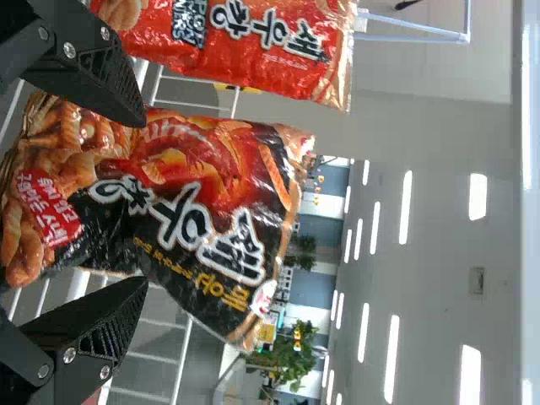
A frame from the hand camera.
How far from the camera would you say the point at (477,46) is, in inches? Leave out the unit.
54.1
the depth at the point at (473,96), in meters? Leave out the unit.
1.320
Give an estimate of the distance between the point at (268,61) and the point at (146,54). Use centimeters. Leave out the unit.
9.4
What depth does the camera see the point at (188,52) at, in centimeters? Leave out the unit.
26.1
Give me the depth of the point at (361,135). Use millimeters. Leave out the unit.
1705
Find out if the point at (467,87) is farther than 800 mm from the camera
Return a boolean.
true
